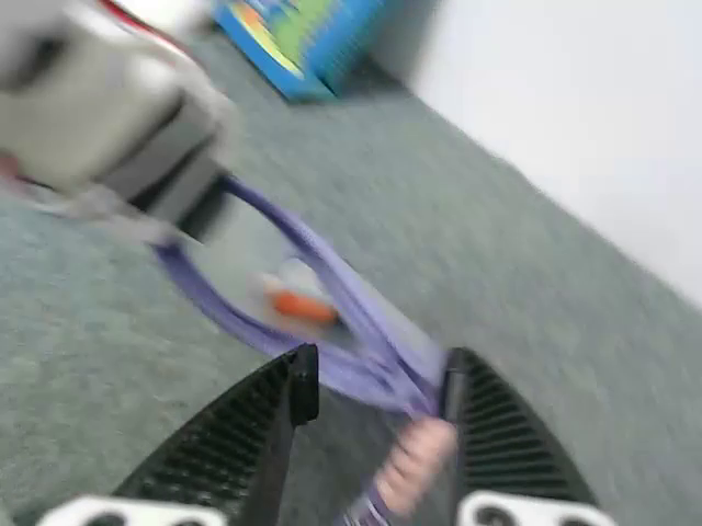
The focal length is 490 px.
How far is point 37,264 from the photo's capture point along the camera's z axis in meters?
0.343

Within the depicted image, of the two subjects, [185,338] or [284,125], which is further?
[284,125]

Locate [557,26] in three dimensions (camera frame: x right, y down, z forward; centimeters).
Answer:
(18.2, -22.1, 46.3)

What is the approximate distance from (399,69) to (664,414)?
18.77 inches

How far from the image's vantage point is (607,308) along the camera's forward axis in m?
0.403

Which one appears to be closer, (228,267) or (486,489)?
(486,489)

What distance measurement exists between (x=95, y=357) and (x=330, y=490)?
6.50 inches

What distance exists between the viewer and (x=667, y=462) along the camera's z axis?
32.3 centimetres

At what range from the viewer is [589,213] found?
48.3cm

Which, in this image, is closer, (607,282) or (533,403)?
(533,403)

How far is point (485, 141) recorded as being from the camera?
535mm

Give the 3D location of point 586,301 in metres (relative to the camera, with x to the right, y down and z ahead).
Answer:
(0.182, 0.031, 0.404)

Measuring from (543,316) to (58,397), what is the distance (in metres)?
0.335

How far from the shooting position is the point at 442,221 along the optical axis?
1.437ft

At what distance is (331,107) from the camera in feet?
1.732

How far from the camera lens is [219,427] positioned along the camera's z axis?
0.300 ft

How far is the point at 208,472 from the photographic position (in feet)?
0.266

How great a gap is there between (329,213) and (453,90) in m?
0.259

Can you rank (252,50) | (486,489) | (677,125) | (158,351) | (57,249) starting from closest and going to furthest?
(486,489), (158,351), (57,249), (677,125), (252,50)

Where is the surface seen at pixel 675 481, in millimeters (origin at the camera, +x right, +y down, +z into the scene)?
(200, 140, 316)

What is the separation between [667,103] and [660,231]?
112 mm

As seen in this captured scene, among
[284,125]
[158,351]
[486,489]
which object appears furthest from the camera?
[284,125]

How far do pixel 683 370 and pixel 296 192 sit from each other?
33.7cm
